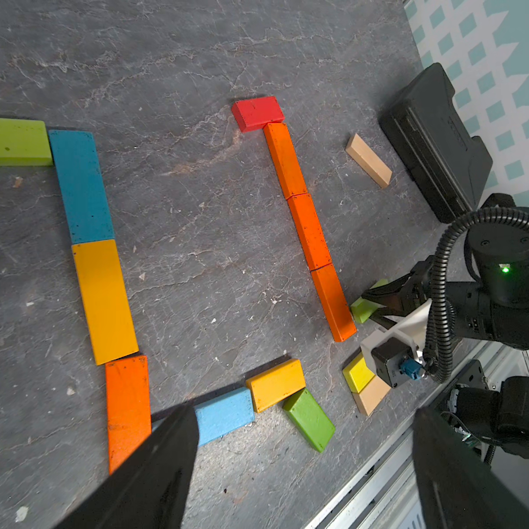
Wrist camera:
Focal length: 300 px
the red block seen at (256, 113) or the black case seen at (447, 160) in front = the red block
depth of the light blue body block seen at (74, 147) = 24.3 cm
